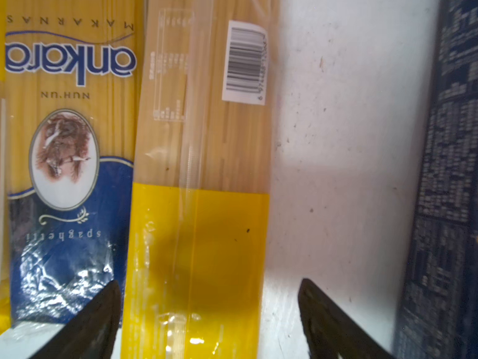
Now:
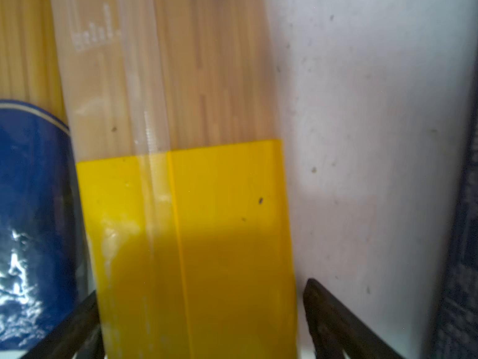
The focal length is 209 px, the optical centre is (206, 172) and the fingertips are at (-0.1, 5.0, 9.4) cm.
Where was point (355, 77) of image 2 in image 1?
[338, 148]
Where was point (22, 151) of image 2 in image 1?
[118, 189]
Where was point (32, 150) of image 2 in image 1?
[124, 189]
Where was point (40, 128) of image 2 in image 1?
[130, 174]
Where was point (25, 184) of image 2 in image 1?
[117, 211]
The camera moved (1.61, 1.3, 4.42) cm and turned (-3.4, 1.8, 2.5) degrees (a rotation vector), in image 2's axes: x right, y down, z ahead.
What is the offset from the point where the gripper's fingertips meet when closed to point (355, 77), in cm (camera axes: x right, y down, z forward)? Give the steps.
In image 1: (338, 148)
Lens distortion: small
With the camera's turn undone = (338, 148) rotated by (3.4, -1.8, -2.5) degrees = (329, 130)
Disparity in y = 130 - 77 = 53 px
Pixels from centre = 130 - 172 = -42 px
Depth = (focal length * move down - pixels from centre * move ahead) / disparity = (209 * 1.3 - (-42) * 4.42) / 53 = (271.7 - (-185.64)) / 53 = 457.34 / 53 = 8.6 cm
Right of the camera: about 6.2 cm
Down from the camera: about -3.7 cm
Offset = (right, down, depth) - fingertips = (6.2, -3.7, 8.6) - (-0.1, 5.0, 9.4) = (6.3, -8.7, -0.8) cm
Between the fingers? no
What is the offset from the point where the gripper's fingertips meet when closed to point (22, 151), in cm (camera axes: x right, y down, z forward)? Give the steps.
In image 1: (118, 189)
Lens distortion: small
With the camera's turn undone = (118, 189) rotated by (3.4, -1.8, -2.5) degrees = (111, 181)
Disparity in x = 111 - 22 = 89 px
Pixels from centre = 111 - 206 = -95 px
Depth = (focal length * move right - pixels from centre * move ahead) / disparity = (209 * 1.61 - (-95) * 4.42) / 89 = (336.49 - (-419.9)) / 89 = 756.39 / 89 = 8.5 cm
Right of the camera = (x - centre x) * depth / focal length = (22 - 206) * 8.5 / 209 = -7.5 cm
Down from the camera = (y - centre y) * depth / focal length = (151 - 172) * 8.5 / 209 = -0.9 cm
Offset = (right, down, depth) - fingertips = (-7.5, -0.9, 8.5) - (-0.1, 5.0, 9.4) = (-7.4, -5.9, -0.9) cm
Between the fingers? no
